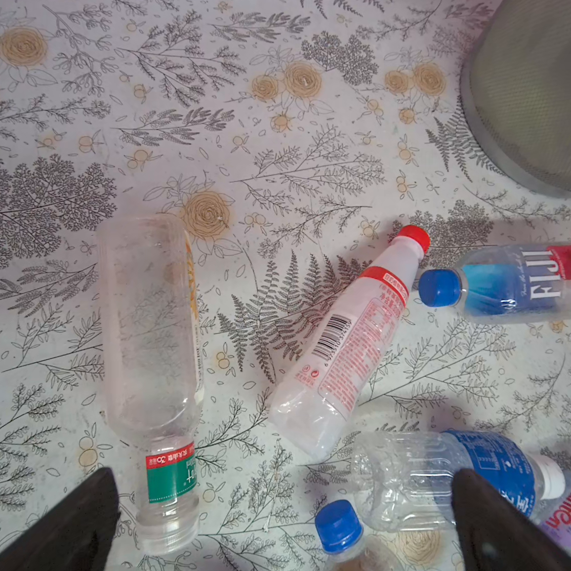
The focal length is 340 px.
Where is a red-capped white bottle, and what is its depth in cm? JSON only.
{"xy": [317, 391], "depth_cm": 23.2}
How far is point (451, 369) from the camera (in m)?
0.314
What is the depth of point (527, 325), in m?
0.335
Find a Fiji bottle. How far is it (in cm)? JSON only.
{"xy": [525, 282], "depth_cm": 27.2}
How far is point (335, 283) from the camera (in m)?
0.314
